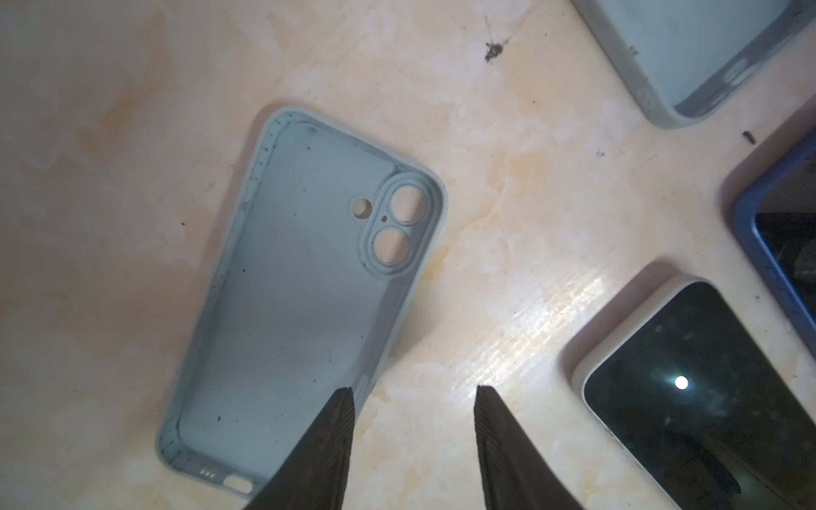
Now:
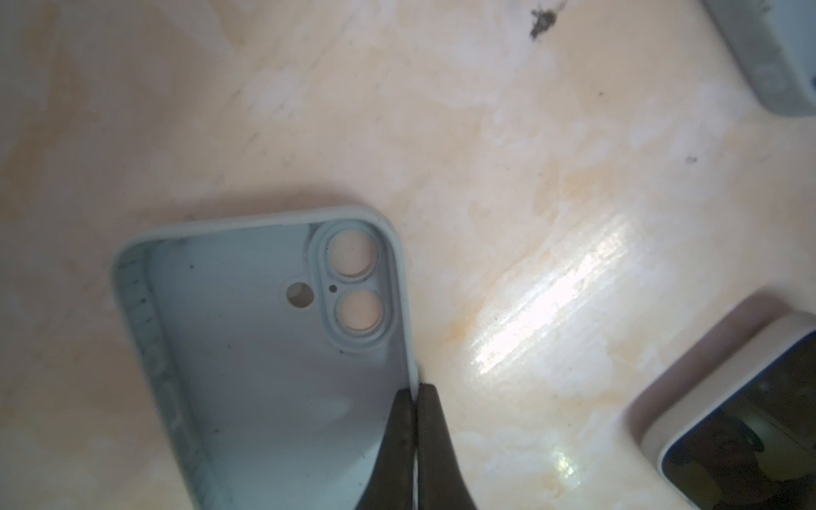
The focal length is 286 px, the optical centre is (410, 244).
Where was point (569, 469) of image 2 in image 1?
[515, 404]
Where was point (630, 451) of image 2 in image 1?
[564, 391]
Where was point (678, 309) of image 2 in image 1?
[597, 269]
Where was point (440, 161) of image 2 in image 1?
[419, 139]
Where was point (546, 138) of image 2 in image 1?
[496, 130]
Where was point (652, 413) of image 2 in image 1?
[581, 357]
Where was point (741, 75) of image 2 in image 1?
[631, 98]
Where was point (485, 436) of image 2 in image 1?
[446, 367]
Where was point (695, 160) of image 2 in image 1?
[603, 154]
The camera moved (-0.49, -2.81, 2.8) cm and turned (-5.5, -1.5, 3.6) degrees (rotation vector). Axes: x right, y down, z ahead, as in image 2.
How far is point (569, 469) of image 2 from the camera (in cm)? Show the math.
Match in image 1: (515, 404)
Lens distortion: small, but non-square pixels can throw off triangulation
Depth ~ 11.1 cm
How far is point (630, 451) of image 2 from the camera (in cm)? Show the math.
Match in image 1: (564, 391)
Lens distortion: small, but non-square pixels can throw off triangulation
Depth ~ 11.1 cm
